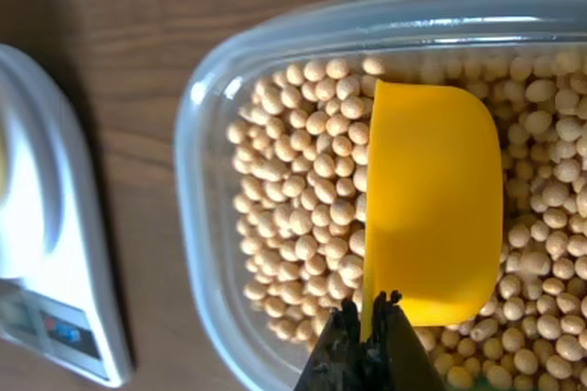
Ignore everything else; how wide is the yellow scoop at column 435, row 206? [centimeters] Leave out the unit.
3.2

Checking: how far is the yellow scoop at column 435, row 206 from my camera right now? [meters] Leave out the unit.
0.111

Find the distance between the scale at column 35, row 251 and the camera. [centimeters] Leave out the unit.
29.1

